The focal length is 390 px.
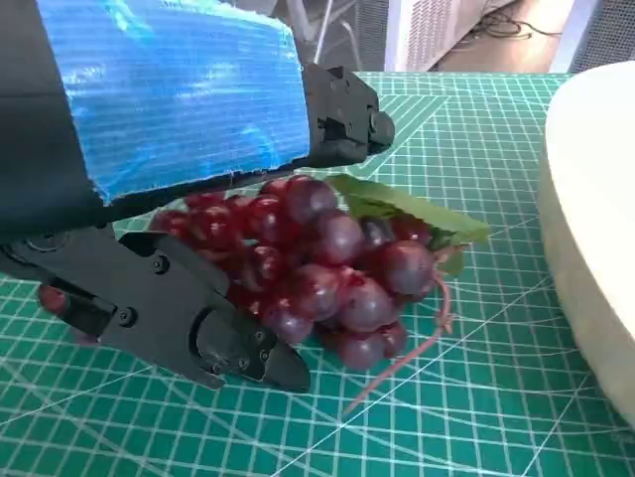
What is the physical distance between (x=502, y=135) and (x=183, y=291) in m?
0.26

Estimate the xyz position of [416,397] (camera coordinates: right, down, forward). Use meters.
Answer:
(0.038, 0.060, 0.148)

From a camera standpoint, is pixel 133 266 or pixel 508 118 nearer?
pixel 133 266

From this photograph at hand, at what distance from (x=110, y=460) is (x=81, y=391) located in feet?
0.11

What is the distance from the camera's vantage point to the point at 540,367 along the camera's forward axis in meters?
0.15

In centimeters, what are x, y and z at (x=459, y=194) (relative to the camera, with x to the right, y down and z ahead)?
(8.4, -2.7, 22.8)

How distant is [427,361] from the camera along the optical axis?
15.8 centimetres

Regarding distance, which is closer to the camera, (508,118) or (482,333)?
(482,333)

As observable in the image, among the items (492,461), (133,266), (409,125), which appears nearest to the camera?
(133,266)

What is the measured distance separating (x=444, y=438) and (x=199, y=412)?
0.298 feet

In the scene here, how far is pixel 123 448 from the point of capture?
0.458 feet

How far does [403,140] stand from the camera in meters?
0.27

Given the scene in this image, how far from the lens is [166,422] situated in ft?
0.48

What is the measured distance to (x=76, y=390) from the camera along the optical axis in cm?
15.6

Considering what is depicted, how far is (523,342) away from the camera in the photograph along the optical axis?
0.532ft

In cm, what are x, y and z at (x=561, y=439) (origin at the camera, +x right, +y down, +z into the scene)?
(8.6, 7.0, 13.5)

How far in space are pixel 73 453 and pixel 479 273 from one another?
18.4cm

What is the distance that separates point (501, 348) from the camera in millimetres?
161

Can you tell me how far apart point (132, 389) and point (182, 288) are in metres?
0.10

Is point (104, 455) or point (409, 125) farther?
point (409, 125)

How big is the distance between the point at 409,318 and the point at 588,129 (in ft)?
0.45

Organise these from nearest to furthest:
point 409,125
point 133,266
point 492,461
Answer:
point 133,266
point 492,461
point 409,125

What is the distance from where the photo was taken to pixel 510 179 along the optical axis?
236mm
